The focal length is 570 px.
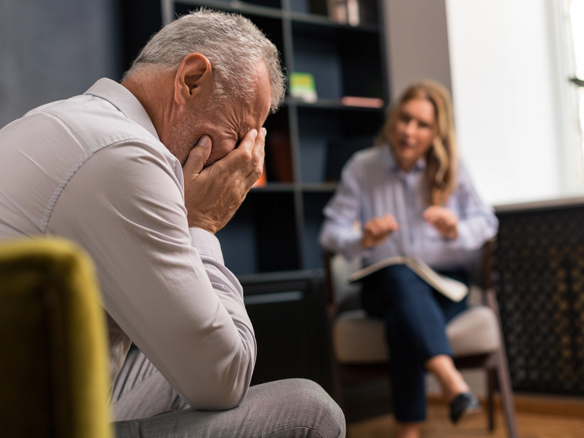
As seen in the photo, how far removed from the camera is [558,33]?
316 cm

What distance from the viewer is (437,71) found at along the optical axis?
289 centimetres

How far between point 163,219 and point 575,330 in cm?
229

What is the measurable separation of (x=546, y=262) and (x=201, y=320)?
7.35 ft

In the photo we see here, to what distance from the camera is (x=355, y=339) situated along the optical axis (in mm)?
2053

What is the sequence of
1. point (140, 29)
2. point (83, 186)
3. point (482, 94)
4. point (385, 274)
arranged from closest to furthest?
point (83, 186)
point (385, 274)
point (140, 29)
point (482, 94)

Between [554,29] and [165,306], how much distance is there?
3.22m

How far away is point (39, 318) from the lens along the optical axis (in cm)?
25

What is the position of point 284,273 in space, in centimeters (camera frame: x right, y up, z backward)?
(-4, -24, -251)

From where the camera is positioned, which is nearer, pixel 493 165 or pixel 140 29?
pixel 140 29

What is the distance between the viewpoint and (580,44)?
3.12 m

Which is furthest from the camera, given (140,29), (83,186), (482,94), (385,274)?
(482,94)

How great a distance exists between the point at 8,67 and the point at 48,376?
7.38 feet

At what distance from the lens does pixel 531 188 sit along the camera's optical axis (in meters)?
3.06

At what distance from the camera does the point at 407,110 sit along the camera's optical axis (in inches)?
90.4

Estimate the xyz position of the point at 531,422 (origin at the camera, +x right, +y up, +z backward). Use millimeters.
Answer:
(1020, -866, -2410)

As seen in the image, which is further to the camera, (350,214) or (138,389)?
(350,214)

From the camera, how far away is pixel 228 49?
87cm

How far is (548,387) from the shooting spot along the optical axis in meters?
2.51

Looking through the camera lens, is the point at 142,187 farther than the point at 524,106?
No

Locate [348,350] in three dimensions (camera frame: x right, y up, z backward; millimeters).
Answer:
(205, -477, -2057)

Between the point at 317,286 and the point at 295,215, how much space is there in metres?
0.36

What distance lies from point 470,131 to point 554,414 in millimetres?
1386
